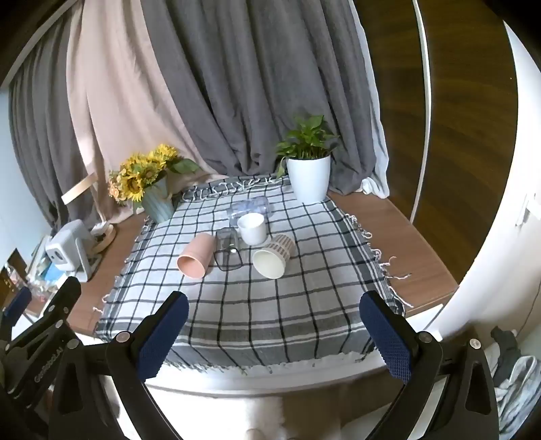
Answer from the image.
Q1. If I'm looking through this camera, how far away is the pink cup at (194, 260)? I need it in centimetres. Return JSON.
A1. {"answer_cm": 46.8}

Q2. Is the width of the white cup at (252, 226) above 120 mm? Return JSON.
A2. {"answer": false}

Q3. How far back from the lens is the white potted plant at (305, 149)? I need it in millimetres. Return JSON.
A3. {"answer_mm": 586}

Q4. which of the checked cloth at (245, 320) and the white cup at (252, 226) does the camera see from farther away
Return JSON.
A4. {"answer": "white cup"}

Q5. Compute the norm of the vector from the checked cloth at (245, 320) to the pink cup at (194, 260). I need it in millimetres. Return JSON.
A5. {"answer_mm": 194}

